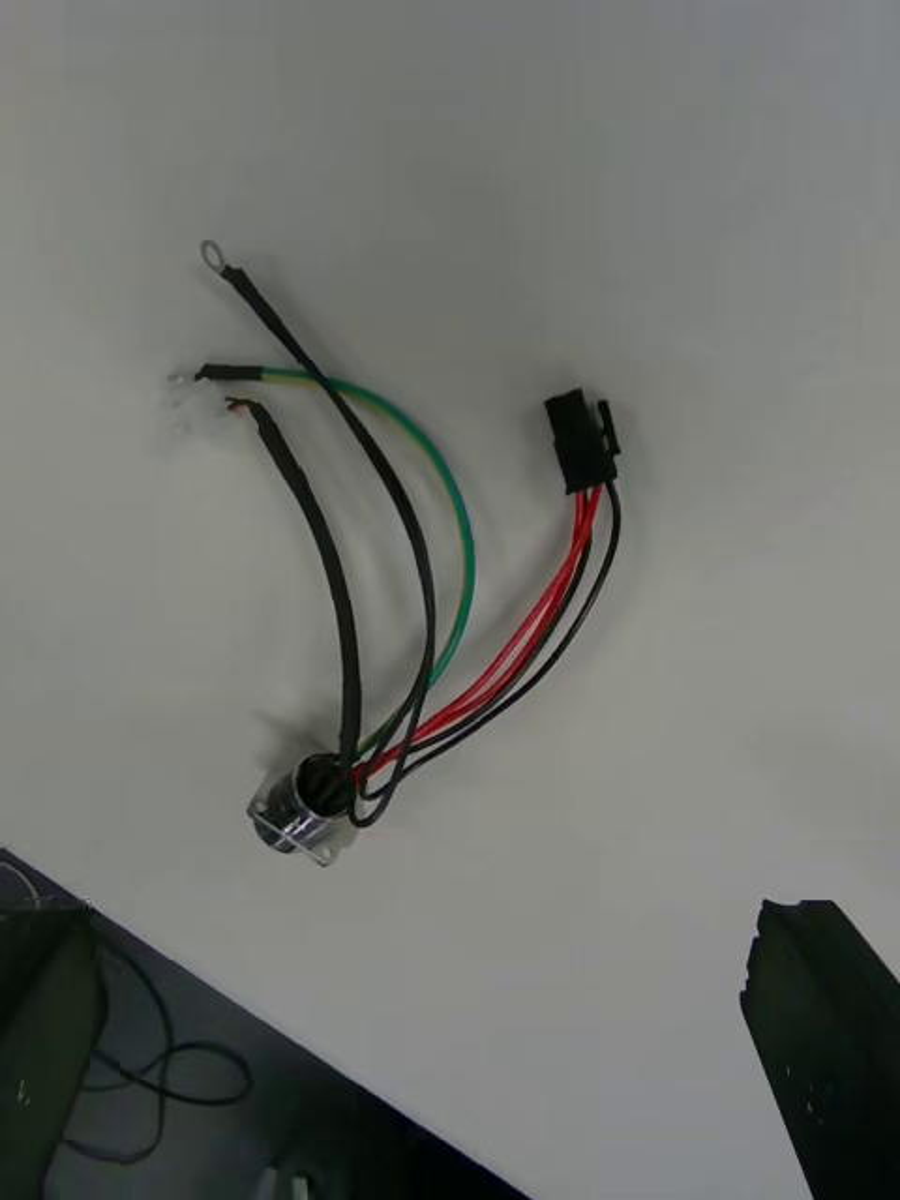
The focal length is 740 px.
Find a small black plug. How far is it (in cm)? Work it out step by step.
Pixel: (582, 443)
Edges: (573, 391), (596, 486)
Size in pixels = sqrt((596 - 573)**2 + (486 - 391)**2) = 98 px
True size ~ 2.4 cm
Depth = focal length * true size / size in pixels = 740 * 2.4 / 98 = 18.1 cm
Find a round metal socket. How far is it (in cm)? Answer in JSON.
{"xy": [302, 822], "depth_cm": 22.0}
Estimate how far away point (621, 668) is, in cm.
20.6
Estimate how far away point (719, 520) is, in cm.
18.8
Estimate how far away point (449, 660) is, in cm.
21.5
